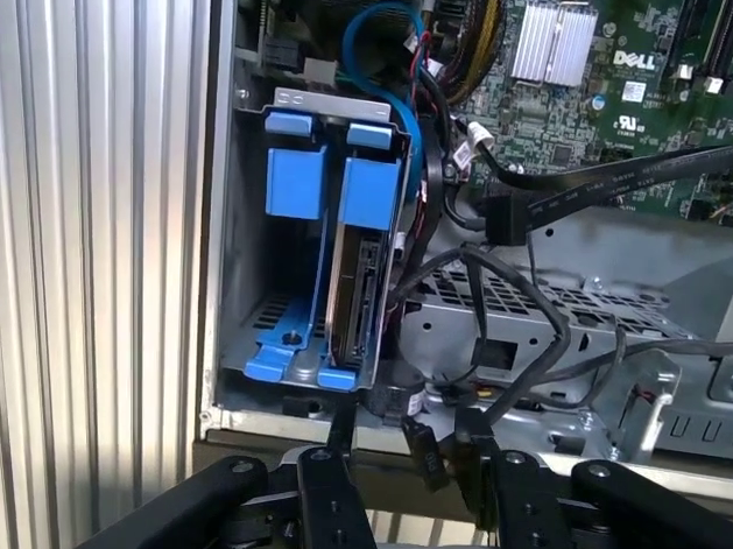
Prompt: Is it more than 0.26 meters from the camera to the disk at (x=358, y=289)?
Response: No

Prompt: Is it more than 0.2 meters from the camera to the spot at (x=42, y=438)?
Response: Yes

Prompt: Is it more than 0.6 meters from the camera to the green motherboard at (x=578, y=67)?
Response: No

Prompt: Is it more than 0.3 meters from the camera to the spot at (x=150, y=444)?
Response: Yes

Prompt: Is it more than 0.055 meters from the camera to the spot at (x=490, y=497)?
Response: Yes

